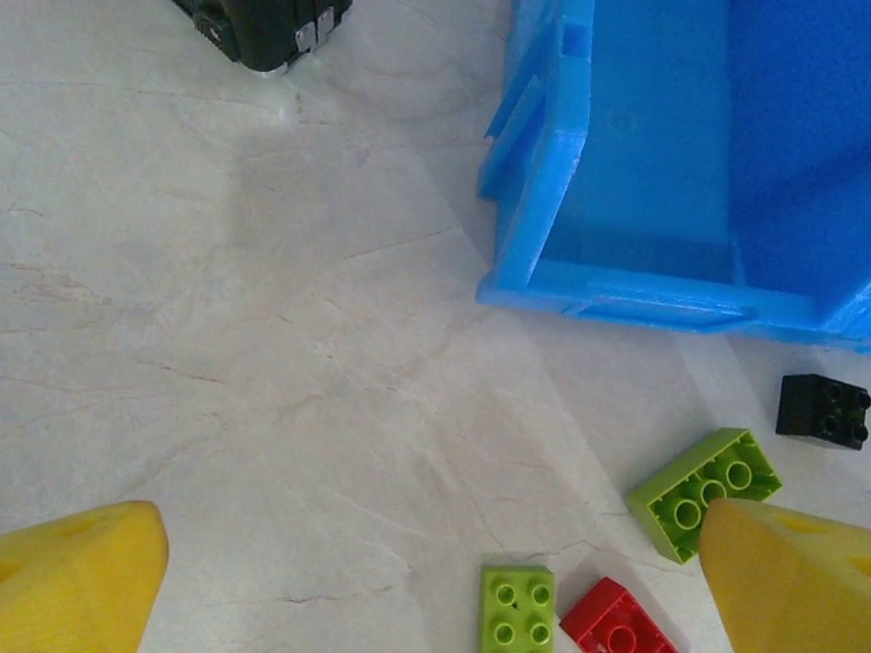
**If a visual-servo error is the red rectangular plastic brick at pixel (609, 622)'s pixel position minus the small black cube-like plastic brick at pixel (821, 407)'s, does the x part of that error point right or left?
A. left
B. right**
A

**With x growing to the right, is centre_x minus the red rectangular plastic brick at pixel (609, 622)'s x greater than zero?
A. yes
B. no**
B

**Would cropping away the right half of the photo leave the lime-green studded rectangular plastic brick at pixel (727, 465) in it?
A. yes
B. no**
B

